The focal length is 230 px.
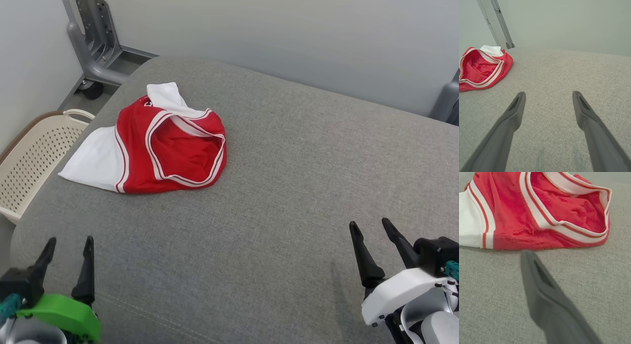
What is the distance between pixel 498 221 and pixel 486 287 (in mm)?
87

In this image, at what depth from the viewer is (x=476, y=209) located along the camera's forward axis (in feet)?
1.014

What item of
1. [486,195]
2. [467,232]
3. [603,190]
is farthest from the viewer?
[603,190]

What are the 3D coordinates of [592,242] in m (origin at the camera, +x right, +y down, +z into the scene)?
(0.055, -0.019, 0.309)

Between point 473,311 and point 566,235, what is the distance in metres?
0.143

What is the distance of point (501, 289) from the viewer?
0.245m

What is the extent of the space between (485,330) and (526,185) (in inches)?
6.92

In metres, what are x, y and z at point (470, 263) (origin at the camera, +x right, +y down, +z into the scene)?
(-0.084, 0.007, 0.260)

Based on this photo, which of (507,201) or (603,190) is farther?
(603,190)

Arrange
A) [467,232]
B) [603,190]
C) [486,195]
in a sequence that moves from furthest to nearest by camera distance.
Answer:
1. [603,190]
2. [486,195]
3. [467,232]

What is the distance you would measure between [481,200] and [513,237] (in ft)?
0.291

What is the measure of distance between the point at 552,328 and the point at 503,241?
0.197 meters

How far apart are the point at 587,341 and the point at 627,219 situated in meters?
0.340

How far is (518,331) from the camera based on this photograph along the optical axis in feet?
0.723

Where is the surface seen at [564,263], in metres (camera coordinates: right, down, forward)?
(0.021, 0.006, 0.289)

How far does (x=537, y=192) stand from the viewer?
11.93 inches

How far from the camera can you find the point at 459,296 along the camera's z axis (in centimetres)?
22.7

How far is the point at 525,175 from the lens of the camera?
28.9 cm

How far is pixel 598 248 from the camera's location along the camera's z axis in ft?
1.047

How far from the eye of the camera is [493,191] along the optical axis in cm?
30.1

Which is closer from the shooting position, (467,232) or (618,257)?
(467,232)

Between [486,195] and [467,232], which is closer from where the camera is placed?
[467,232]

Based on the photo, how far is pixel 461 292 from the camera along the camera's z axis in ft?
0.758
